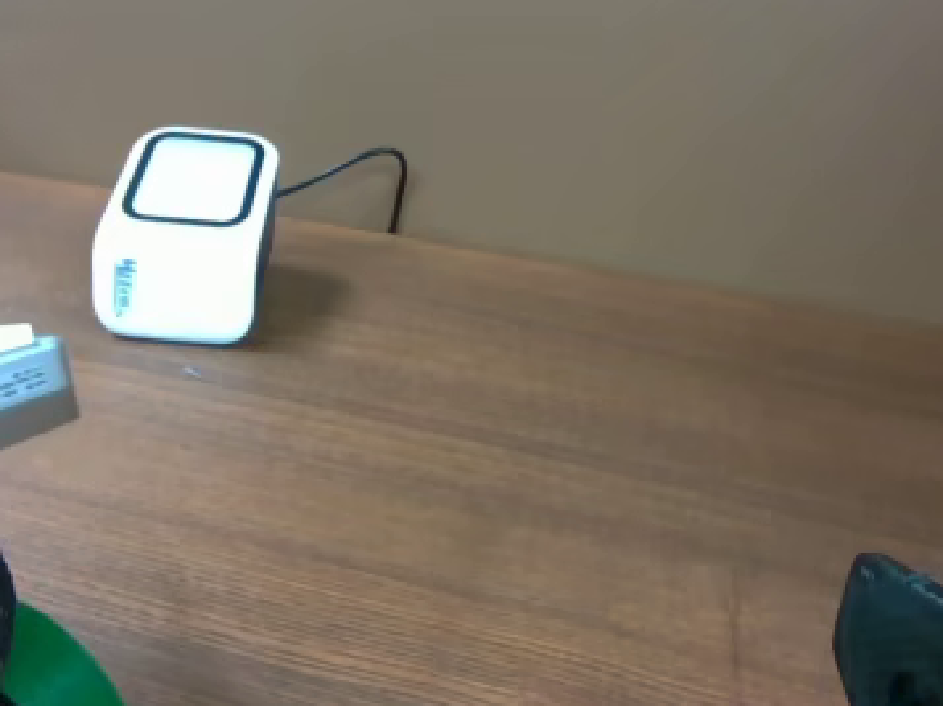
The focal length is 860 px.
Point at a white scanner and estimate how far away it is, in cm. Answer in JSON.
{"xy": [183, 239], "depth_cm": 46.5}
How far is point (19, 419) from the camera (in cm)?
21.7
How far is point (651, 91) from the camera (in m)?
0.57
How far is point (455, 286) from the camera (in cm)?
57.4
